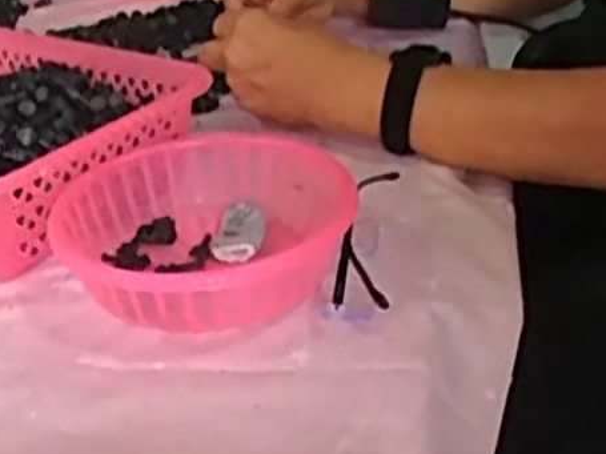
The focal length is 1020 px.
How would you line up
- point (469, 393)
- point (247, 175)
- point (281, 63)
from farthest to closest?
point (281, 63) → point (247, 175) → point (469, 393)

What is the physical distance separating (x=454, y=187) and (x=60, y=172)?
0.249 metres

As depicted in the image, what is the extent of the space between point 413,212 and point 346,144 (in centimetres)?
10.8

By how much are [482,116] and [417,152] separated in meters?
0.058

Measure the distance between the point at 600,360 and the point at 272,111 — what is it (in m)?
0.285

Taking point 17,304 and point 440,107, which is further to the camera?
point 440,107

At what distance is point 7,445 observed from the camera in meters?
0.459

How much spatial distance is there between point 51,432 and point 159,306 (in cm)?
8.7

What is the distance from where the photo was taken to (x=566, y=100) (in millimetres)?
630

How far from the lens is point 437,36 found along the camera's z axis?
0.912 m

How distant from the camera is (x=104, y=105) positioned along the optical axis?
679 mm

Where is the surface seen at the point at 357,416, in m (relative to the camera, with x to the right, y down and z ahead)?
(0.025, 0.087, 0.471)

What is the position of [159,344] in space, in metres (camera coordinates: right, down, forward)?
(-0.075, 0.061, 0.530)

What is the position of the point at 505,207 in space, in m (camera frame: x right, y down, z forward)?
(0.127, -0.012, 0.667)

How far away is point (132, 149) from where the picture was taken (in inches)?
25.01

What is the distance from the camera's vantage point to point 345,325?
0.537m

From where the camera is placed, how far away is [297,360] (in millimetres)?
515

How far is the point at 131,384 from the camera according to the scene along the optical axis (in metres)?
0.504

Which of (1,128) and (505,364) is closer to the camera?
(505,364)

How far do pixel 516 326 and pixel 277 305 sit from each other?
0.430 feet

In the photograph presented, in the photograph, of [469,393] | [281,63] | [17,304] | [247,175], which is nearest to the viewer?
[469,393]

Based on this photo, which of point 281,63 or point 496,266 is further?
point 281,63

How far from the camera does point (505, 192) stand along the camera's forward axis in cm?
67.5
